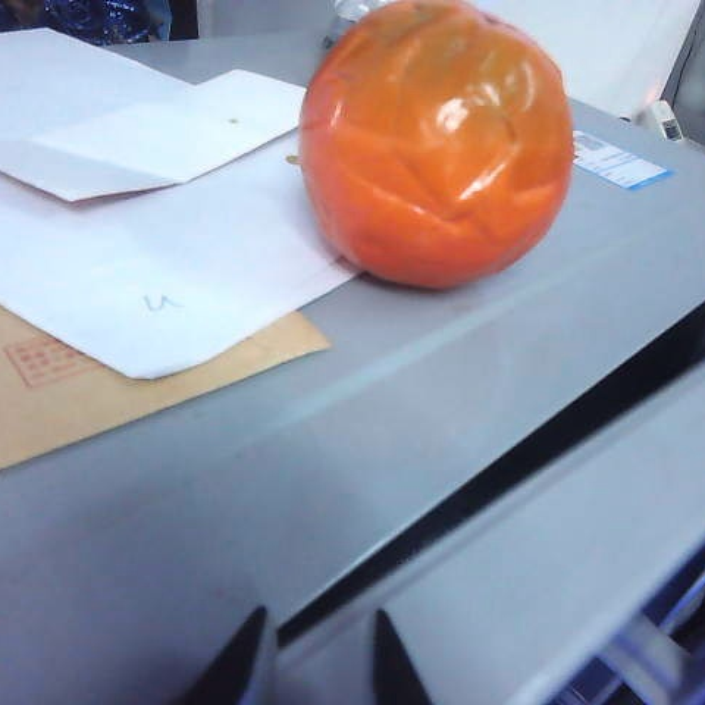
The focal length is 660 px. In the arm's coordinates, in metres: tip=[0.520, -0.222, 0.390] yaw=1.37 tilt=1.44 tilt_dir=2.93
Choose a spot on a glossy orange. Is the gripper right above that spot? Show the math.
Glossy orange: at (435, 140)
Spot straight below the gripper: (313, 680)
Gap right in the picture ≈ 0.015 m
Gap up in the picture ≈ 0.100 m
Picture right, in the arm's axes = (cos(yaw), sin(yaw)) = (cos(1.37), sin(1.37)) = (0.199, 0.980)
Picture up, in the arm's axes = (-sin(yaw), cos(yaw)) = (-0.980, 0.199)
Move = gap right · picture right + gap up · picture up = 0.015 · (0.199, 0.980) + 0.100 · (-0.980, 0.199) = (-0.095, 0.035) m
Goal = tip + move = (0.520, -0.222) + (-0.095, 0.035) = (0.425, -0.187) m
Distance to move = √((-0.095)² + 0.035²) = 0.101 m
Lined up (within 0.02 m)? 0.101 ≥ 0.02, so no
